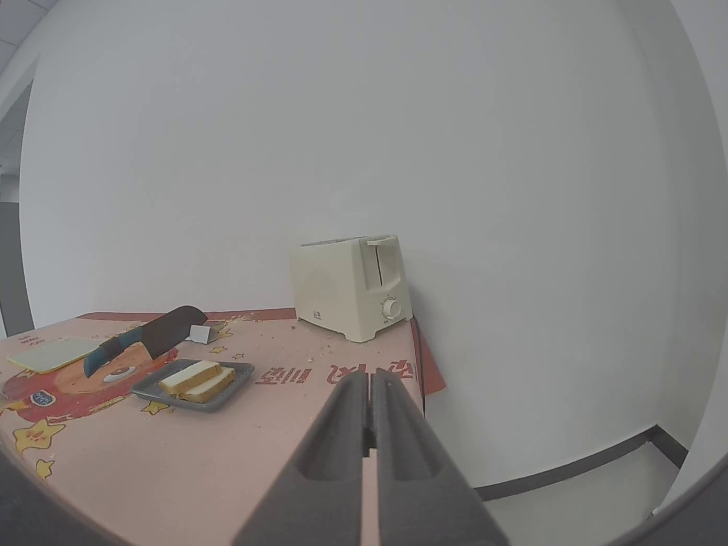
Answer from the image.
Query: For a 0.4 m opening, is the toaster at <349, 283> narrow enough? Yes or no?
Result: yes
